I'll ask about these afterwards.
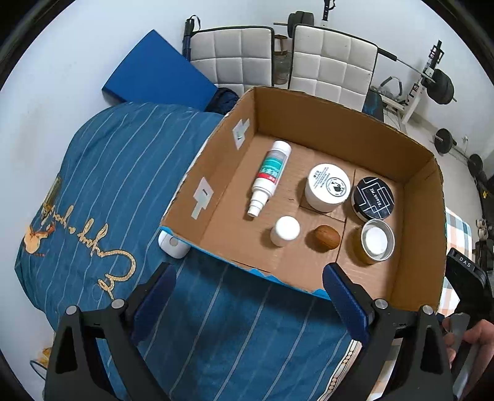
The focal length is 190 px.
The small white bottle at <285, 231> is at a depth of 0.230 metres.
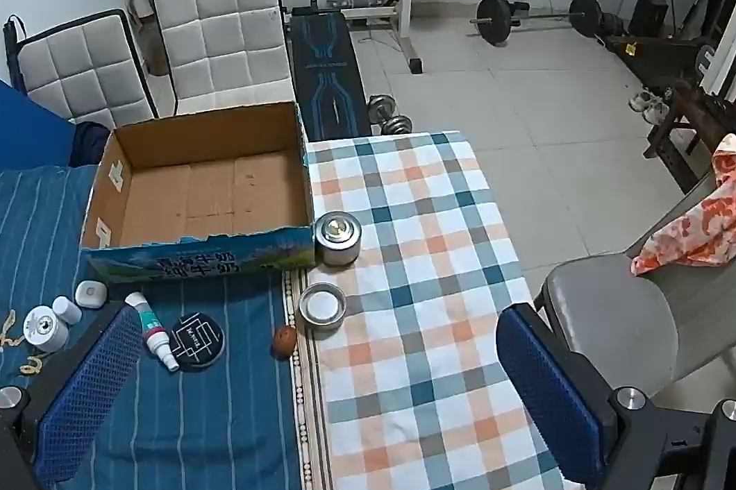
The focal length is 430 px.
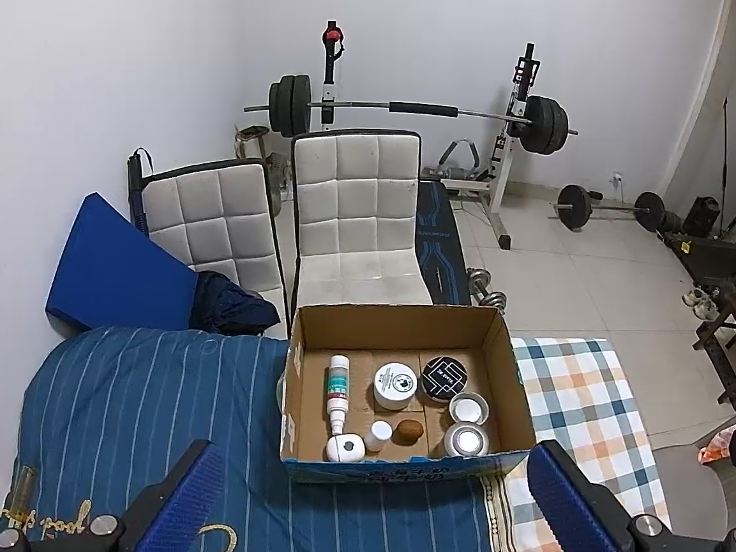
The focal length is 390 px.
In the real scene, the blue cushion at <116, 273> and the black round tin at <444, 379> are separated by 0.748 metres, point to point.
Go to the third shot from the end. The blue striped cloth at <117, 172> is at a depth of 0.336 metres.
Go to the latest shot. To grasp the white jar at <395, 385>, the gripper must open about 0.070 metres.
